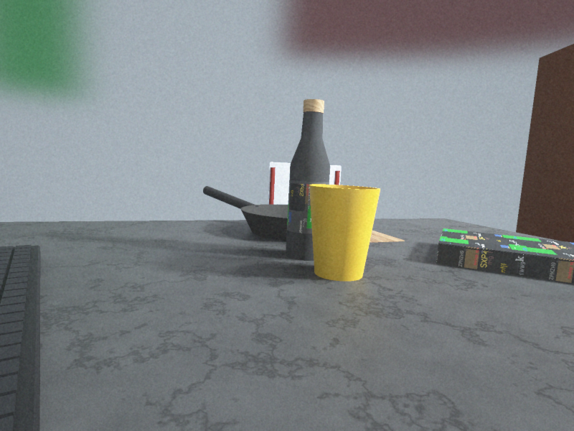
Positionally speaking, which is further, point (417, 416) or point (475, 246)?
point (475, 246)

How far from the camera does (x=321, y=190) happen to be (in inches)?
16.97

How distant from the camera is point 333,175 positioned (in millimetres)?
2152

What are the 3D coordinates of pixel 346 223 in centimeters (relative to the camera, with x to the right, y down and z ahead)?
(6.9, 0.9, 42.7)

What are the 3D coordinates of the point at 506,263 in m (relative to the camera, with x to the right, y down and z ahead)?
(0.310, 0.069, 0.518)

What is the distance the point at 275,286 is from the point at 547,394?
257mm

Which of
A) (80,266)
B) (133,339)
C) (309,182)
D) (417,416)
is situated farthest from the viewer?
(309,182)

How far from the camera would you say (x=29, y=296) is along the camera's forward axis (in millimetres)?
313

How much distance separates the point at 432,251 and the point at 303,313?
0.383 metres

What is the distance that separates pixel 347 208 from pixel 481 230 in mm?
654

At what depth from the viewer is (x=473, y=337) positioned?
1.014ft

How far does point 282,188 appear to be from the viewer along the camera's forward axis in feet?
7.073

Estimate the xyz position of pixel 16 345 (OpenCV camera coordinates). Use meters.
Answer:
(-0.167, 0.080, 0.227)

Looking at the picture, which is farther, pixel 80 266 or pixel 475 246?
pixel 475 246

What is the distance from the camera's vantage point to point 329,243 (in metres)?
0.438

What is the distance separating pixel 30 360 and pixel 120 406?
2.57 inches

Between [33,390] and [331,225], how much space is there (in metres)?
0.315

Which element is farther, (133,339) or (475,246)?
(475,246)

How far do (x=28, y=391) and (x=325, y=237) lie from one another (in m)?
0.316

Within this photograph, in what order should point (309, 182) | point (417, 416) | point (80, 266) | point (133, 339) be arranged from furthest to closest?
point (309, 182)
point (80, 266)
point (133, 339)
point (417, 416)

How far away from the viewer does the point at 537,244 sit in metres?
0.585

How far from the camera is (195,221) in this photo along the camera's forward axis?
0.834 m

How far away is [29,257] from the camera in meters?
0.419
